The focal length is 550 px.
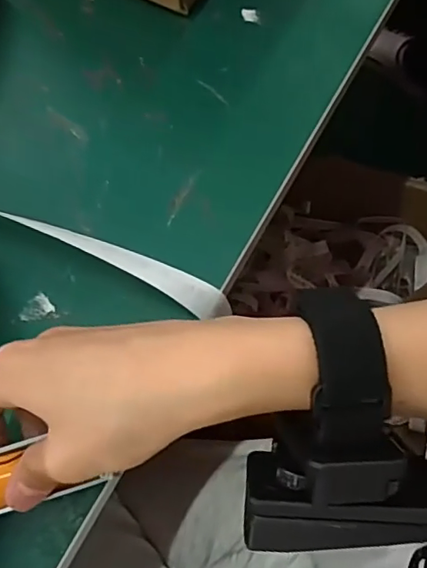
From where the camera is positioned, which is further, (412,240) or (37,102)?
(412,240)

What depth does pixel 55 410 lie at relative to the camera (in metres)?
0.191

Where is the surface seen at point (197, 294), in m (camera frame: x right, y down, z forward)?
(-0.008, 0.006, 0.288)

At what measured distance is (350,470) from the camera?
17.0 centimetres

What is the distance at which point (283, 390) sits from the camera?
17.6cm

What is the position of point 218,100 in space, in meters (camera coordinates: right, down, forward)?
(0.003, -0.109, 0.333)

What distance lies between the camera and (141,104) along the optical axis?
33.4cm

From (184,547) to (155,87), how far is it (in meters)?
0.338

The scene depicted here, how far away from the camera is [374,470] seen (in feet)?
0.565

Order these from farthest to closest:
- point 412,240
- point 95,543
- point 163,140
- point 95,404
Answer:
point 412,240, point 95,543, point 163,140, point 95,404

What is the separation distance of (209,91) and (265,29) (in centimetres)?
5.7

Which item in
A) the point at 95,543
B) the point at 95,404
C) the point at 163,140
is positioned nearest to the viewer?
the point at 95,404

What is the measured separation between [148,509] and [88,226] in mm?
268

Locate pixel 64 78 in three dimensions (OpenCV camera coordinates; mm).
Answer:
(-91, -125, 345)

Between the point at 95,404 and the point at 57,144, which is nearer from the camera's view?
the point at 95,404

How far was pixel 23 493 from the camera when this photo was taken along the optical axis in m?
0.218

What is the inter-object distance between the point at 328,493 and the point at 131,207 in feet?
0.646

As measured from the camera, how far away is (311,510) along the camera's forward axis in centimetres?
17.2

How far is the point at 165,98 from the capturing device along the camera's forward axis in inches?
13.18

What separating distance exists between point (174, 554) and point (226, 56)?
36.8 centimetres

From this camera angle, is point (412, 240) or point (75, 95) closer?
point (75, 95)

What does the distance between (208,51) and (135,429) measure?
0.829 feet

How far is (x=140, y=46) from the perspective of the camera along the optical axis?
0.349 metres
